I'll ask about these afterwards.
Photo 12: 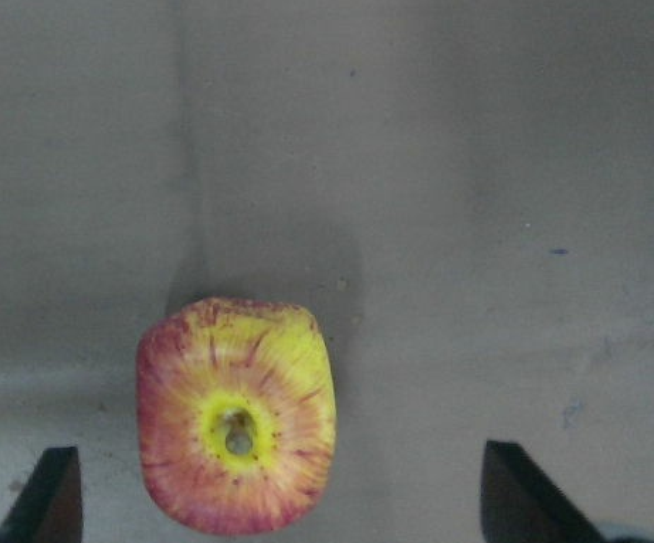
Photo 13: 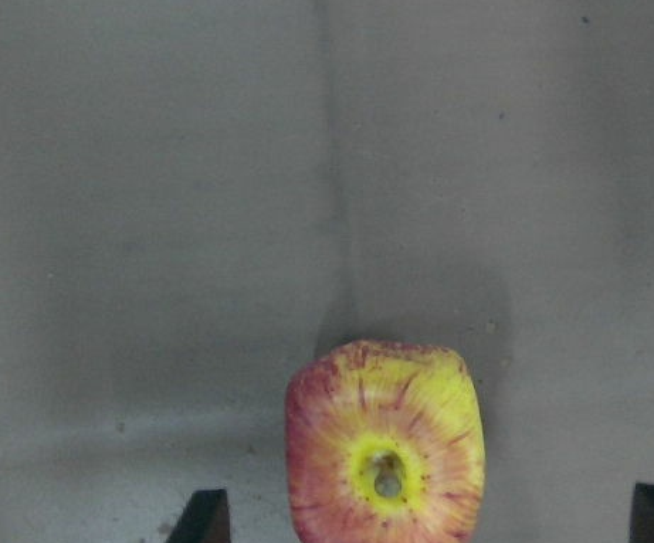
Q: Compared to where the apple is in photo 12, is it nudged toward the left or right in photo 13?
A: Right
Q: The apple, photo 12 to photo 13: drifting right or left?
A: Right
